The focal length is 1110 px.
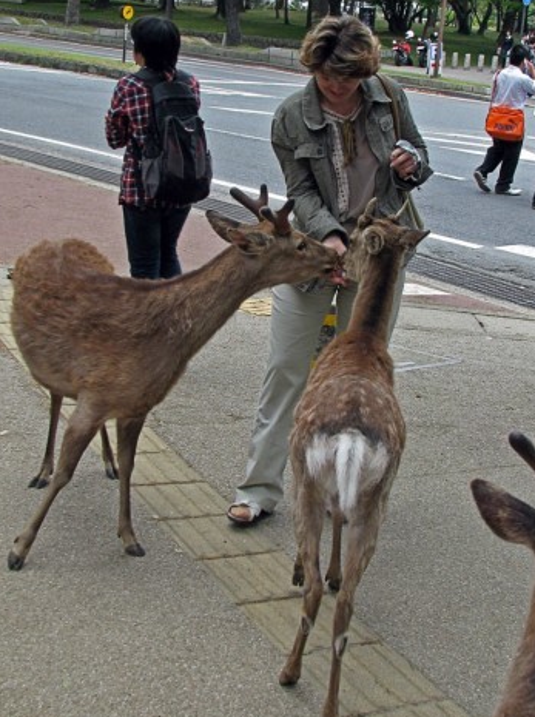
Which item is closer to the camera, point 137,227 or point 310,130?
point 310,130

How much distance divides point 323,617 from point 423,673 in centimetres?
50

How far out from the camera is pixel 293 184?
485 centimetres

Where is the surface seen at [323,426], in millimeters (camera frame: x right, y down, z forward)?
(191, 233, 3815)

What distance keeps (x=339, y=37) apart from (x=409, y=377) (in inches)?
125

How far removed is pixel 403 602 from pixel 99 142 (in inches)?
488

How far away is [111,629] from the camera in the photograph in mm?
3973

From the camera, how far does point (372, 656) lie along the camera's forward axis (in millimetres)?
4000

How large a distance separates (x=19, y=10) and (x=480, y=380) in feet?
167

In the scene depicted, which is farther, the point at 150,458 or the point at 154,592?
the point at 150,458

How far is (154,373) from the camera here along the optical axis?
4508mm

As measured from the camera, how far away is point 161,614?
162 inches

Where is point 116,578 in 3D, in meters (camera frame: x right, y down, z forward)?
(-0.59, 0.86, 4.37)

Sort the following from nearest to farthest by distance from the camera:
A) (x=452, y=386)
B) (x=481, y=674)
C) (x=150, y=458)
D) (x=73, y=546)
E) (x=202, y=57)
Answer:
1. (x=481, y=674)
2. (x=73, y=546)
3. (x=150, y=458)
4. (x=452, y=386)
5. (x=202, y=57)

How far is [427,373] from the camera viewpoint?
7351 mm

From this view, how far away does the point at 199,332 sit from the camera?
4637mm

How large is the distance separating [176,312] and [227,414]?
1.71 meters

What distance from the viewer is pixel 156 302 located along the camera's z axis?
15.2ft

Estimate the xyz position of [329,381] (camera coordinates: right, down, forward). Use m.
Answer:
(0.23, 0.08, 4.08)

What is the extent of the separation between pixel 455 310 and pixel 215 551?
4997 millimetres

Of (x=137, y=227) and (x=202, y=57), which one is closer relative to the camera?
(x=137, y=227)

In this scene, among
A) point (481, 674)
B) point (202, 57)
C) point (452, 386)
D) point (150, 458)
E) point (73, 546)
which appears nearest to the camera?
point (481, 674)

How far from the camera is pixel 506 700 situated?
2.58m
